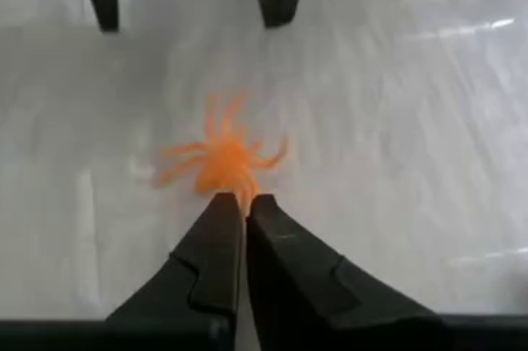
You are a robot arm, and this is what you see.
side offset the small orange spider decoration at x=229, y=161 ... Left by 0.006 m
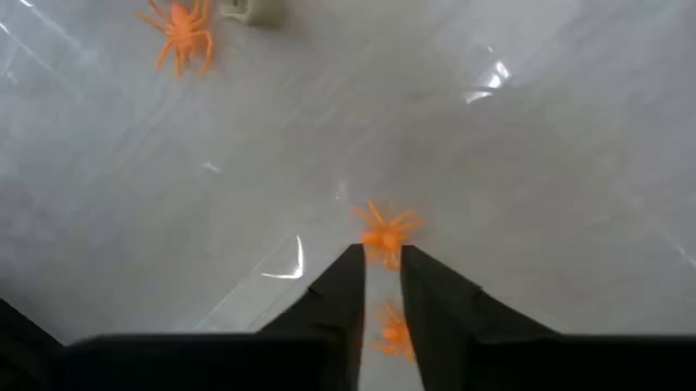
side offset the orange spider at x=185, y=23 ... Left by 0.071 m
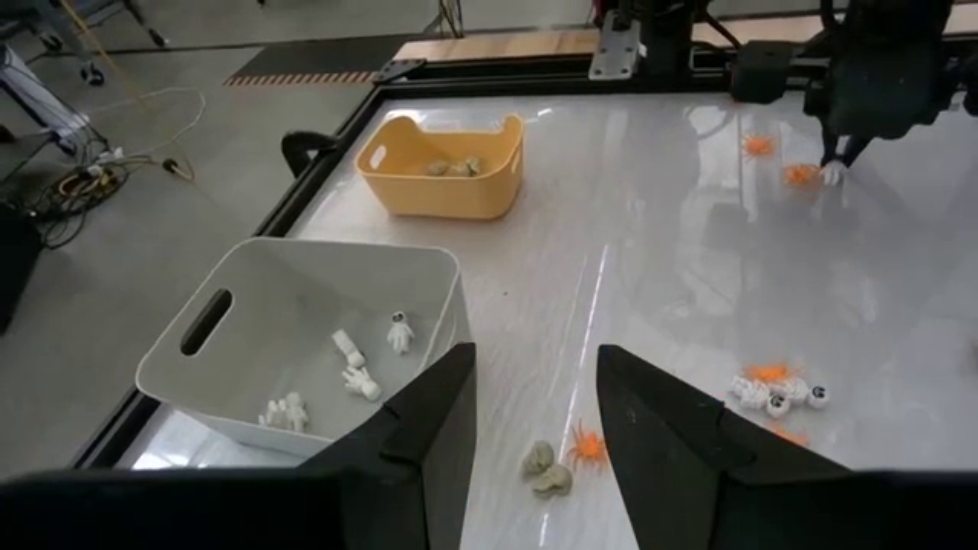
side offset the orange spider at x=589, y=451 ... Right by 0.050 m
